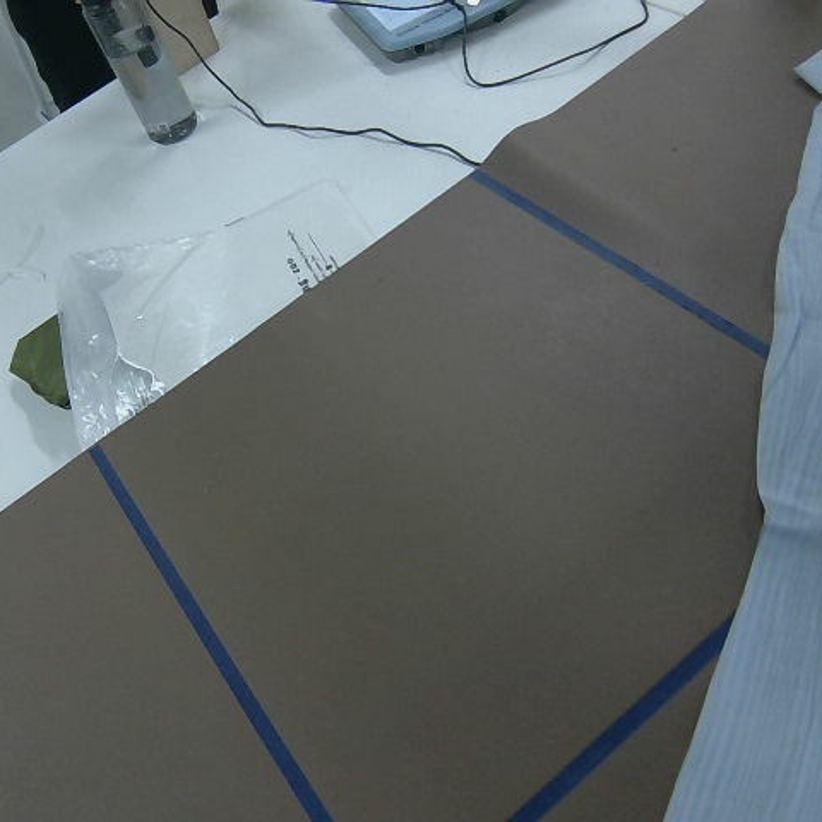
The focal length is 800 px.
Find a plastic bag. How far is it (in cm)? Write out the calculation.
Pixel: (151, 312)
Edge pixels: (65, 363), (316, 184)
Span in the image = sqrt((316 - 65)^2 + (363 - 184)^2) = 308 px
Real span: about 34.8 cm
Depth = focal length * real span / span in the image = 800 * 34.8 / 308 = 90.4 cm
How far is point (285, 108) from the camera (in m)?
1.02
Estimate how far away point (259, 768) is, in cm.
46.2
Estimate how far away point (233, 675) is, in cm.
49.8
